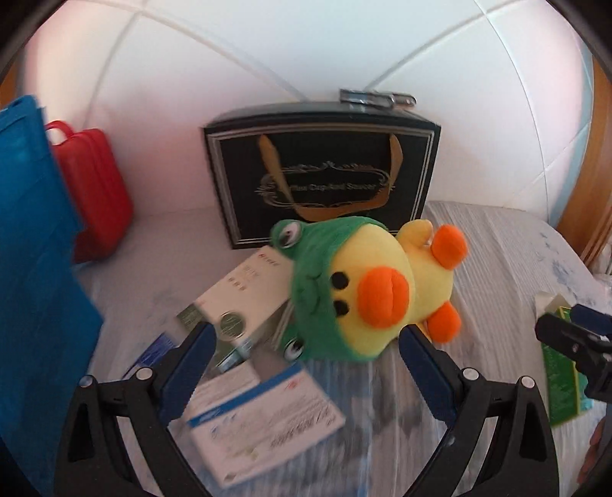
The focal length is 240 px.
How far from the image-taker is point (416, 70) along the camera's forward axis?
24.2 cm

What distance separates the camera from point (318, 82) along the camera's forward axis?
0.877 ft

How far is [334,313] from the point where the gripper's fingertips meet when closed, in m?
0.031

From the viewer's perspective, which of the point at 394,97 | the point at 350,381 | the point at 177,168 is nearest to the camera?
the point at 350,381

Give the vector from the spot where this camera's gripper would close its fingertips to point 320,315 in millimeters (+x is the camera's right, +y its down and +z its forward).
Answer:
(11, 5, 30)

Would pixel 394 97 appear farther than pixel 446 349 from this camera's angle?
Yes

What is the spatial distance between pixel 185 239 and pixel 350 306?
11.43 inches

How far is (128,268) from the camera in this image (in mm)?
291

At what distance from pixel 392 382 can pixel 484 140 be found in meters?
0.442

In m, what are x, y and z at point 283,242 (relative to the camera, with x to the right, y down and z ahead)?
(-0.017, -0.012, 0.189)

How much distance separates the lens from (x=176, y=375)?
0.068 meters

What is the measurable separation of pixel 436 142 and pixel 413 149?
1.38 inches

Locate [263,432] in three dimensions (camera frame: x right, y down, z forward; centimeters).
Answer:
(-3.2, 13.3, 14.2)

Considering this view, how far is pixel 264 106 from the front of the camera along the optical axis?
0.264 meters

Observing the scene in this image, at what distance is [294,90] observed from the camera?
0.275 m

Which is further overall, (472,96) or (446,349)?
(472,96)

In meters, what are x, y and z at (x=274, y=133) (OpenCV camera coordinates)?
(-0.030, -0.124, 0.210)

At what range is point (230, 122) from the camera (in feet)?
0.662

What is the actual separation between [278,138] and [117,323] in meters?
0.295

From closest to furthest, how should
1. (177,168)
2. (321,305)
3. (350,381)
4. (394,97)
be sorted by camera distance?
(321,305)
(350,381)
(394,97)
(177,168)

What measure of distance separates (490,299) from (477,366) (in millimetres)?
101

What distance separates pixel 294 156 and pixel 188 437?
0.955 feet

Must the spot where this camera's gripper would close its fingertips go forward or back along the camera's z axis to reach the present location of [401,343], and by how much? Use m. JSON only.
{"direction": "back", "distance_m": 0.029}

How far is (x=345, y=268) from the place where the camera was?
155mm

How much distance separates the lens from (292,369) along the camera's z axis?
18.2 centimetres

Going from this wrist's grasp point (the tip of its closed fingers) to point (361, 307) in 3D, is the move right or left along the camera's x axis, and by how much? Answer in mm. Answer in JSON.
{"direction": "right", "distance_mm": 37}

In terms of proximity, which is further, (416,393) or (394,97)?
(394,97)
